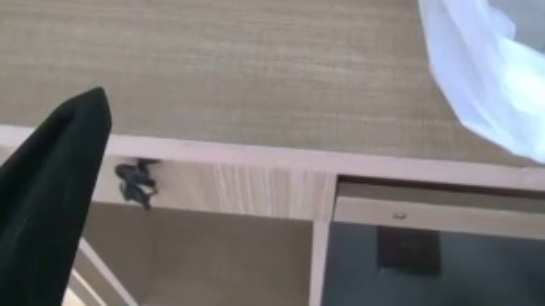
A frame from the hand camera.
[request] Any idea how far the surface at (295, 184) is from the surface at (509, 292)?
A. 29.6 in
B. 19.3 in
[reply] A. 29.6 in
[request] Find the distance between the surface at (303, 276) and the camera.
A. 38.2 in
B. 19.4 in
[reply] A. 38.2 in
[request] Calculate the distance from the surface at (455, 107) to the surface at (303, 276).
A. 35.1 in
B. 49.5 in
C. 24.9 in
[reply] C. 24.9 in
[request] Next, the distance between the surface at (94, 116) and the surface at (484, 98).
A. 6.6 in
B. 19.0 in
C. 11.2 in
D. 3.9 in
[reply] C. 11.2 in
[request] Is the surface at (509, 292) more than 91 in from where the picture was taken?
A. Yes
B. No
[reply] B. No
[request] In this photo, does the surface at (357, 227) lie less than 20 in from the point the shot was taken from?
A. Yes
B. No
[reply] B. No
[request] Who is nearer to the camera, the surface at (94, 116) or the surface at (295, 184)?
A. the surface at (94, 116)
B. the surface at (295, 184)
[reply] A. the surface at (94, 116)
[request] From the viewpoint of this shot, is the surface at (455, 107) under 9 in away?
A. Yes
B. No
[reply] B. No
